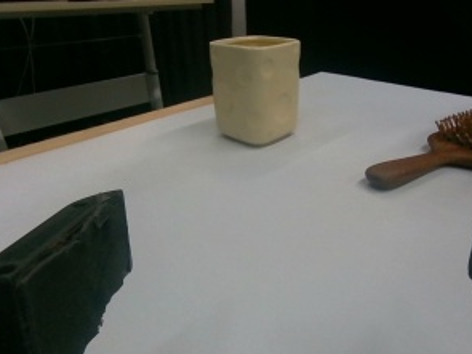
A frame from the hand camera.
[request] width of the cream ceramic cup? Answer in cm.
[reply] 9.8
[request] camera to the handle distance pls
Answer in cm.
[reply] 31.5
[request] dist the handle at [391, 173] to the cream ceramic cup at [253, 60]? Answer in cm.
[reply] 17.6
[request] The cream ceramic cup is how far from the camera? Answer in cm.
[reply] 35.1
